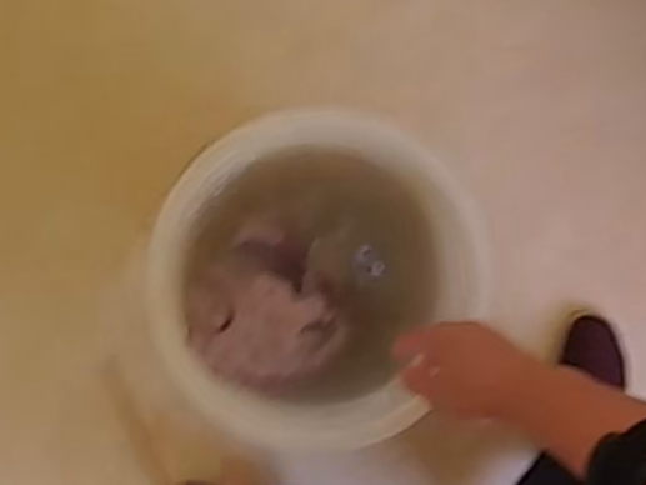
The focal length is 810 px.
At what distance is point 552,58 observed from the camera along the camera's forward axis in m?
1.134

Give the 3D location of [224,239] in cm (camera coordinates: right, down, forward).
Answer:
(-9.5, -0.3, 77.7)

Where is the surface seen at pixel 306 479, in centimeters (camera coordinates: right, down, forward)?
(-2.1, 30.2, 103.4)

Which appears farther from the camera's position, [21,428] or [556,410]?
[21,428]

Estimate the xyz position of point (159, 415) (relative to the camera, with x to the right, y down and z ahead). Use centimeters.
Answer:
(-21.7, 22.9, 106.5)

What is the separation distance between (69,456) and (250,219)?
425 mm

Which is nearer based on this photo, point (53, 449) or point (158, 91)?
point (53, 449)

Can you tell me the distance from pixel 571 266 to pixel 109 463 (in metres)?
0.664

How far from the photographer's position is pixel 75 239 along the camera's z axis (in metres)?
1.024

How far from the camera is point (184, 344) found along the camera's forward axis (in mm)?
757

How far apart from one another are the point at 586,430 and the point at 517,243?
2.298 ft

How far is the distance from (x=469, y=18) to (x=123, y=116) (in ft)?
1.663

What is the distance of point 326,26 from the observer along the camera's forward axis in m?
1.165

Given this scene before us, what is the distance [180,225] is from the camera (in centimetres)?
75.6

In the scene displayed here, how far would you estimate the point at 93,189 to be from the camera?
3.406 ft

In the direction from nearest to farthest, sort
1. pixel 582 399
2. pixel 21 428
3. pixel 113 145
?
pixel 582 399 < pixel 21 428 < pixel 113 145

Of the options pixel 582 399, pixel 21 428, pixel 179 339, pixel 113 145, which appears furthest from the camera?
pixel 113 145

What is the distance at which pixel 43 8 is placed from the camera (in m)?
1.007

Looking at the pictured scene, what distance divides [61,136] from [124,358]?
0.972 feet

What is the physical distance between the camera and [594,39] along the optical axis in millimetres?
1118

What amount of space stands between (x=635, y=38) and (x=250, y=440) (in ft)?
2.439

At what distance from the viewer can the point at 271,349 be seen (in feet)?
2.555

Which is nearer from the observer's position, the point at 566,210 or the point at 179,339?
the point at 179,339
